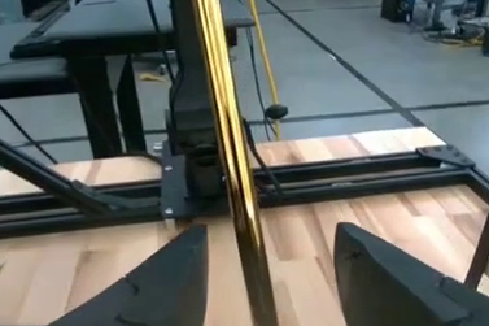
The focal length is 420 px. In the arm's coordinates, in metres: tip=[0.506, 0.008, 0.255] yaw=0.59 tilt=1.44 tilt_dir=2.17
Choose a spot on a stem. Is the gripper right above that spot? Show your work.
Stem: pixel (241, 204)
Going straight down, the gripper lands: below the picture
Offset right in the picture ≈ -0.008 m
Offset up in the picture ≈ -0.016 m (measured parallel to the ground, though from here the point appears above the landing spot)
Picture right, in the arm's axes = (cos(yaw), sin(yaw)) = (cos(0.59), sin(0.59)) = (0.831, 0.556)
Picture up, in the arm's axes = (-sin(yaw), cos(yaw)) = (-0.556, 0.831)
Move = offset right × picture right + offset up × picture up = -0.008 × (0.831, 0.556) + (-0.016) × (-0.556, 0.831) = (0.002, -0.018) m
Target = tip + move = (0.506, 0.008) + (0.002, -0.018) = (0.508, -0.010) m
Length of the move = √(0.002² + (-0.018)²) = 0.018 m
Lined up (within 0.02 m)? 0.018 < 0.02, so yes
